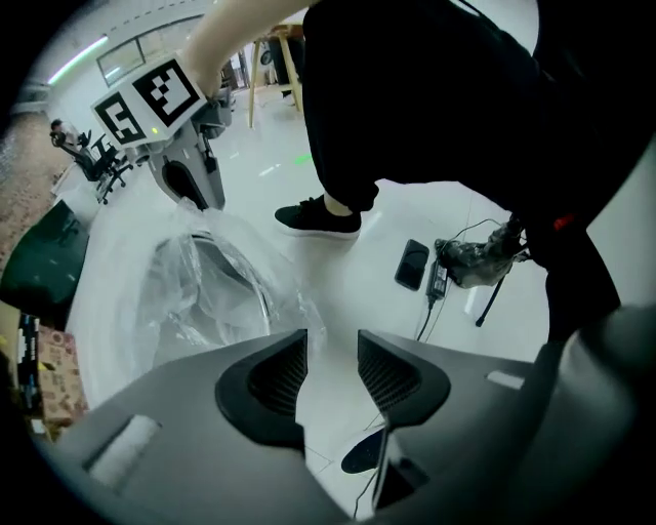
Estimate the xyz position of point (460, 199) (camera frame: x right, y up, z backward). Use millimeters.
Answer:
(674, 304, -637)

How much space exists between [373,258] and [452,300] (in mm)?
294

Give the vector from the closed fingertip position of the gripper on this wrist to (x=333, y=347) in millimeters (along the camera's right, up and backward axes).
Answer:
(-1, -173, -250)

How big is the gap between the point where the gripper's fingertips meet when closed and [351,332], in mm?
305

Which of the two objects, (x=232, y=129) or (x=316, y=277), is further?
(x=232, y=129)

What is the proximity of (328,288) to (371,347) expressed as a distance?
0.348 metres

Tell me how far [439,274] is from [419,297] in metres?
0.098

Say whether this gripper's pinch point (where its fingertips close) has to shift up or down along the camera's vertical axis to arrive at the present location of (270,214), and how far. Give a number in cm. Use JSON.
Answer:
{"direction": "up", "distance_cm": 21.2}

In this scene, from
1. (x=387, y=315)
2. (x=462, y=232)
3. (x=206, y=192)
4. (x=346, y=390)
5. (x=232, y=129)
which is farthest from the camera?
(x=232, y=129)

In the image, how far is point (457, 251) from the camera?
0.398 meters

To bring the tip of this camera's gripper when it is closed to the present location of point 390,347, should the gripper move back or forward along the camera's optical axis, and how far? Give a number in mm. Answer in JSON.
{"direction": "back", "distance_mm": 39}

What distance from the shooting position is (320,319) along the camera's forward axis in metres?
0.390

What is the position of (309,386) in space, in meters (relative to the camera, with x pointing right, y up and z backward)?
(-0.053, -0.313, -0.312)

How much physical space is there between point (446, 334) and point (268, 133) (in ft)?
4.782

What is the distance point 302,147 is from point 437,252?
864 millimetres

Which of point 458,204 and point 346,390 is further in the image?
point 458,204

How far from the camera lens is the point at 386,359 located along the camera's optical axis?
69mm

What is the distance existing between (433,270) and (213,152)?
4.678 ft

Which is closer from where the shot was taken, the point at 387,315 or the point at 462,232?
the point at 387,315

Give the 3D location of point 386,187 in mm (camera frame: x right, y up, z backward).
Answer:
(246, 311, -623)

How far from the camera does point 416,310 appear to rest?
0.402m

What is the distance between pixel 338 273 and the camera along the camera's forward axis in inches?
17.62

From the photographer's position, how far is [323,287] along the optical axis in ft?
1.407

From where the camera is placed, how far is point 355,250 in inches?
18.92

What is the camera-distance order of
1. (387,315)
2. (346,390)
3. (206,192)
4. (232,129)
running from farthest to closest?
(232,129)
(387,315)
(346,390)
(206,192)

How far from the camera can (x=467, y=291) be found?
0.422m

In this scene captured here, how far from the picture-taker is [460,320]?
14.98 inches
